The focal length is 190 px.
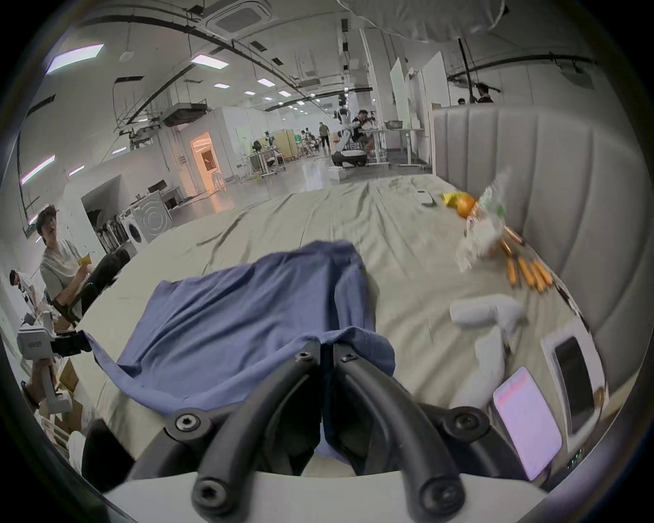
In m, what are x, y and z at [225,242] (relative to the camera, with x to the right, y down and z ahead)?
(-0.373, -0.069, 0.646)

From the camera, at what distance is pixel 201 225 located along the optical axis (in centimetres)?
93.5

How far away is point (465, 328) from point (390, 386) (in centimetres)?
26.2

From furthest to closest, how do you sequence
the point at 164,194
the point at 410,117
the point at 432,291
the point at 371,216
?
the point at 164,194 → the point at 410,117 → the point at 371,216 → the point at 432,291

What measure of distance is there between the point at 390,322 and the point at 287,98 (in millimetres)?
7835

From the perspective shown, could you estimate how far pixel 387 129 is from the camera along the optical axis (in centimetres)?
292.0

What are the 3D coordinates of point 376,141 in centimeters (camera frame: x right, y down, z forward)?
(114.2, -276.7, 379.0)

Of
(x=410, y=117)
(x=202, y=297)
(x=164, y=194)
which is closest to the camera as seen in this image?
(x=202, y=297)

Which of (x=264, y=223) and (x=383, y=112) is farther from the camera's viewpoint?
(x=383, y=112)

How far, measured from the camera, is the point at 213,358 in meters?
0.278

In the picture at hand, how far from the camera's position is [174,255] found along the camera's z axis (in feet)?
2.246

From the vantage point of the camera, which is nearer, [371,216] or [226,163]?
[371,216]

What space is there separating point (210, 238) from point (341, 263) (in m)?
0.626

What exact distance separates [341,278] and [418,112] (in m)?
3.978

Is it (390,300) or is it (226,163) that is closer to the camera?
(390,300)

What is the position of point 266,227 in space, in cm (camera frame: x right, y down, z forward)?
(-22.0, -12.5, 67.3)

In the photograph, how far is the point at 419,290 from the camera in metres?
0.320

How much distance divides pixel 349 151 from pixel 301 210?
3.538 meters

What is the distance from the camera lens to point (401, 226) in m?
0.501

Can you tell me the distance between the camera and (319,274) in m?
0.373

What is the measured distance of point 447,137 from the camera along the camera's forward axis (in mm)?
611

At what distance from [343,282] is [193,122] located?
8.639m

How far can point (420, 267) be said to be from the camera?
14.25 inches
